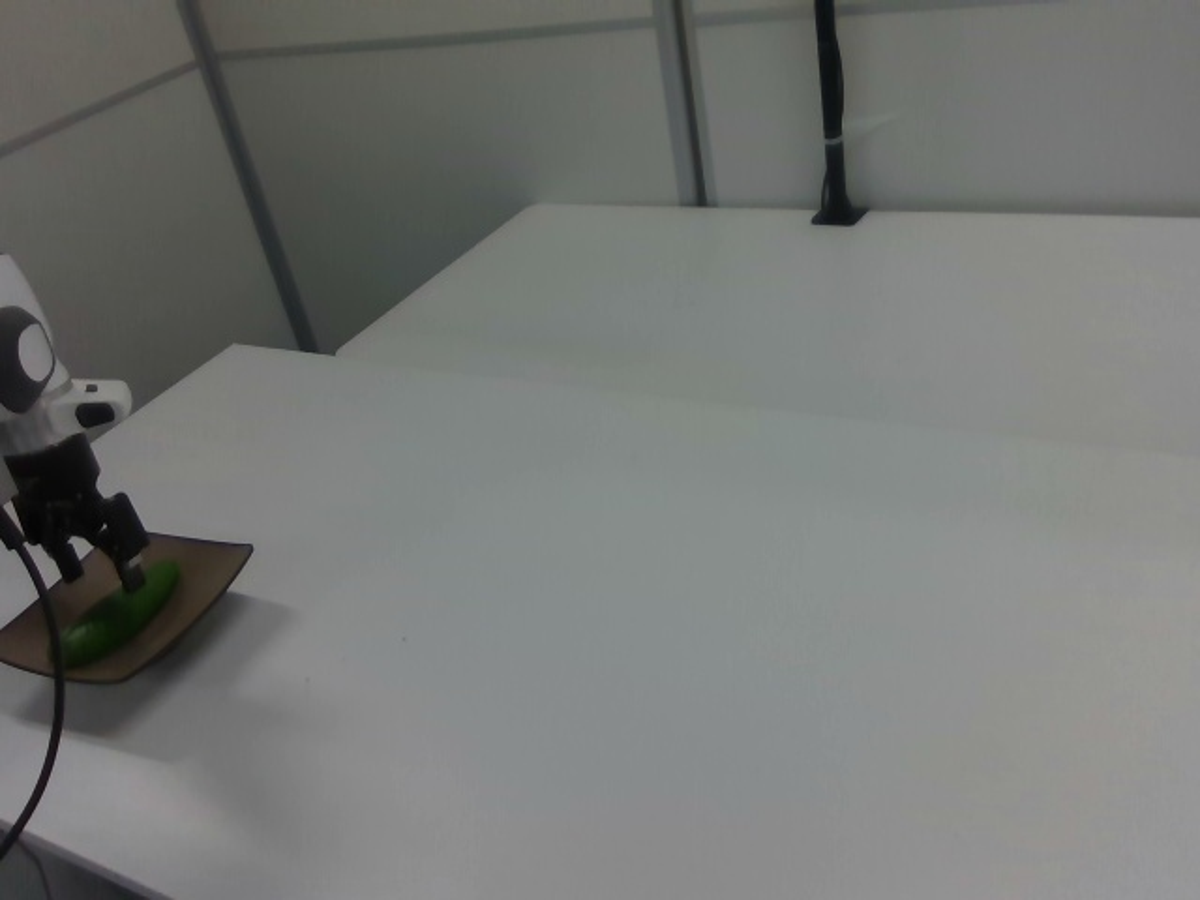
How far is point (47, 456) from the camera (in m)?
1.065
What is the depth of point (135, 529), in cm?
110.6
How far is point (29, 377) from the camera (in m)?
0.959
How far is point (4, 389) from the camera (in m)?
0.939
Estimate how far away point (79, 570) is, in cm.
118.5
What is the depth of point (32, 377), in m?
0.964
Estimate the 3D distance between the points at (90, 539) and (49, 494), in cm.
5.9
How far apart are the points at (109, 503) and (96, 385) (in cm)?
11.5
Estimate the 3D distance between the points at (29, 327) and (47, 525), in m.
0.243
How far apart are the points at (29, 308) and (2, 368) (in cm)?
11.1
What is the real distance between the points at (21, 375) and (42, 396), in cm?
9.5
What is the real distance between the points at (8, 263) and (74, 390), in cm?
12.9
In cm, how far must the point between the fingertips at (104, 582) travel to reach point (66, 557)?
4.9
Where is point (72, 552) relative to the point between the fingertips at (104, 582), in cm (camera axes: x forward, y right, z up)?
1.4, -3.9, 2.9
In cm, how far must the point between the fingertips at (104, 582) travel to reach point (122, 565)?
6.0
